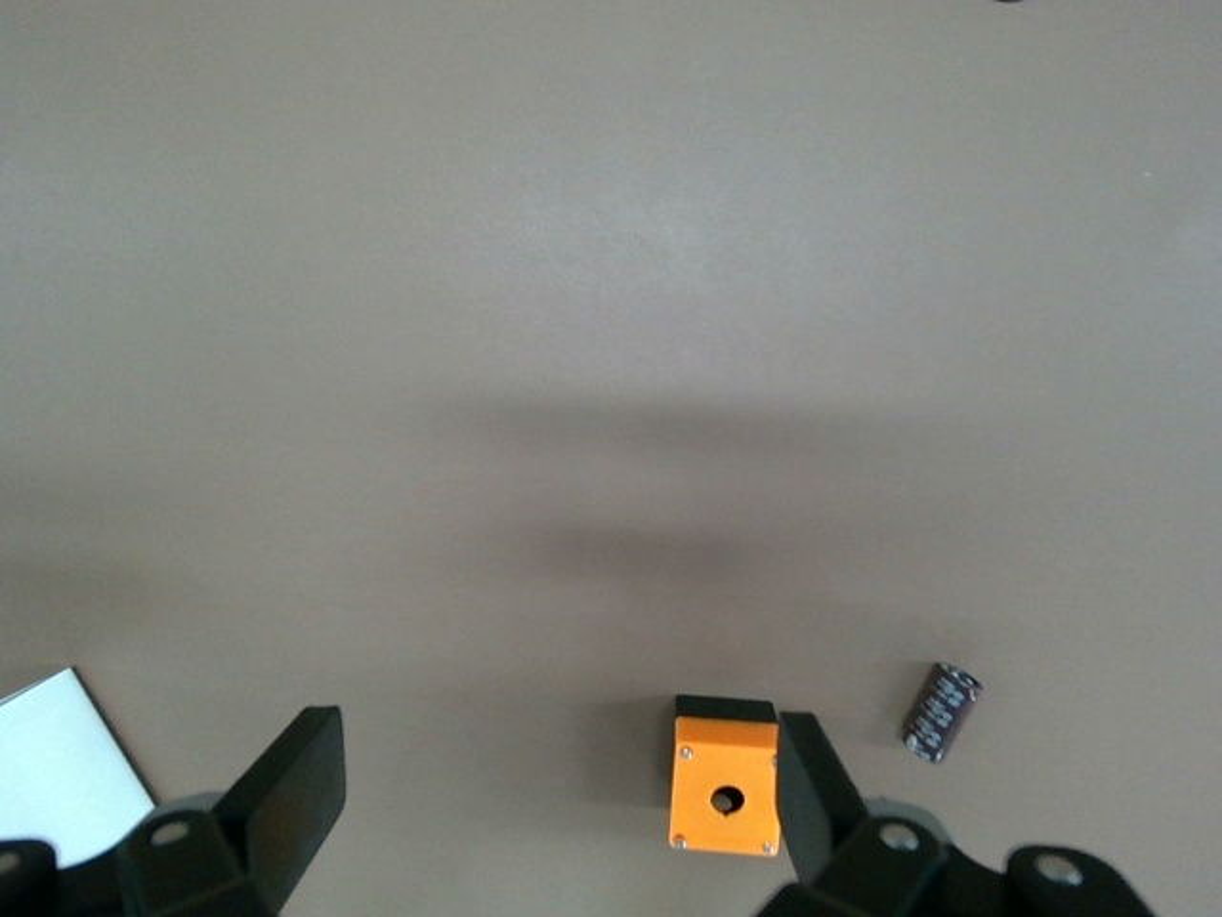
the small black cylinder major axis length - 0.07 metres
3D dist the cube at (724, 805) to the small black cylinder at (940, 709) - 0.16 metres
